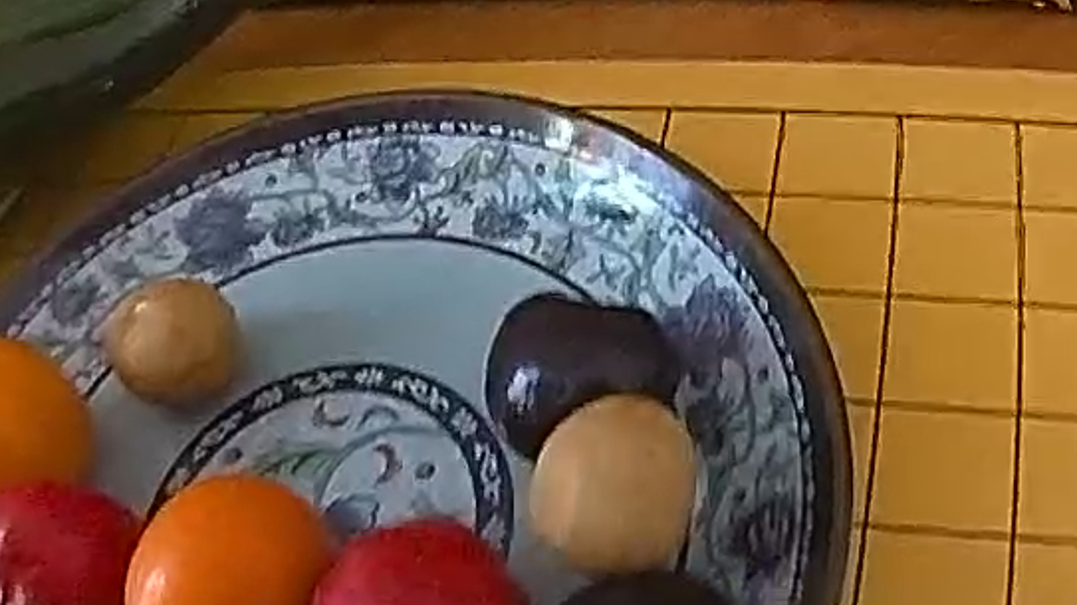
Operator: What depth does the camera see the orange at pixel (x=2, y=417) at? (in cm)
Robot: ~19.8 cm
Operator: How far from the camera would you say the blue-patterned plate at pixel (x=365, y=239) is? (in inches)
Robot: ~9.3 in
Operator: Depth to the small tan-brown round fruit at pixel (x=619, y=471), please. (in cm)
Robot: ~16.1 cm
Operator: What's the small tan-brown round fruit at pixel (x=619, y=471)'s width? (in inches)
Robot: ~0.9 in
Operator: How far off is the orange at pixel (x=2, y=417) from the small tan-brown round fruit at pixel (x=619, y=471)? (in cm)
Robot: ~10.9 cm
